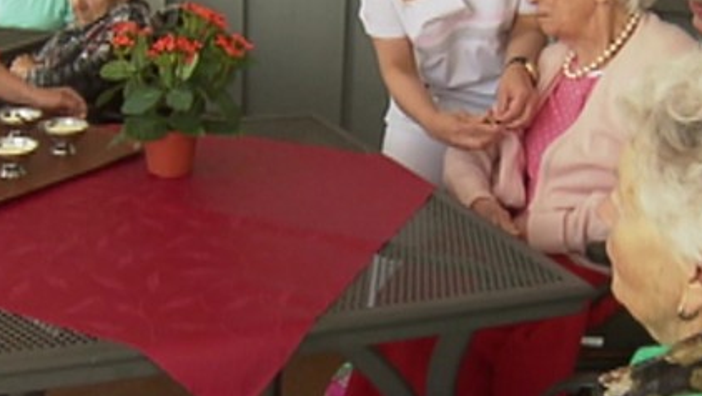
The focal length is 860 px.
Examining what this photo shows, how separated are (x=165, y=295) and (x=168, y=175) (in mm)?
477

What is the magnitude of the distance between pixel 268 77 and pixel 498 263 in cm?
257

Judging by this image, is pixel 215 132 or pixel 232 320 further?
pixel 215 132

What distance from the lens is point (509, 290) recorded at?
52.1 inches

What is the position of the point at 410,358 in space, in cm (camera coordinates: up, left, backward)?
(-31, -10, -179)

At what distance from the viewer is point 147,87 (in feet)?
4.90

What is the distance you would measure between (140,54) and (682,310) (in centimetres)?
95

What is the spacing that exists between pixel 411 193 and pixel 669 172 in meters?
0.80

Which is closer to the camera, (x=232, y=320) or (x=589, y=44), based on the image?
(x=232, y=320)

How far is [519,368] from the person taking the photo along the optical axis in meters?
1.73

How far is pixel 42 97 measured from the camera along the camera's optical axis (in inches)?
77.3

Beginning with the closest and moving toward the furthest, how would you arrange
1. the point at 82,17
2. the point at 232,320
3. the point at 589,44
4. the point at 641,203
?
the point at 641,203 < the point at 232,320 < the point at 589,44 < the point at 82,17

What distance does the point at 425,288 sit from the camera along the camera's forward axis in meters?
1.31

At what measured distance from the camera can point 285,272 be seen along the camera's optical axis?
1300 millimetres

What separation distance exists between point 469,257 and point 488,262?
29mm

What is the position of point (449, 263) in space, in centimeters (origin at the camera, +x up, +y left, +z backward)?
(-10, -14, -140)

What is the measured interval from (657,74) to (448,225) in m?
0.66

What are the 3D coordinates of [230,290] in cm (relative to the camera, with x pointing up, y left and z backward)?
(-13, 18, -124)

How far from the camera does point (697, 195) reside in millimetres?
876

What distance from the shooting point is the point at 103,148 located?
1719 millimetres

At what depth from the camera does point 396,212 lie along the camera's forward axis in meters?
1.57

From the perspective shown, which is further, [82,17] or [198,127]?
[82,17]

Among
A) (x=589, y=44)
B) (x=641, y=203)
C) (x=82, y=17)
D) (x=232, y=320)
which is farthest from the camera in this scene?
(x=82, y=17)
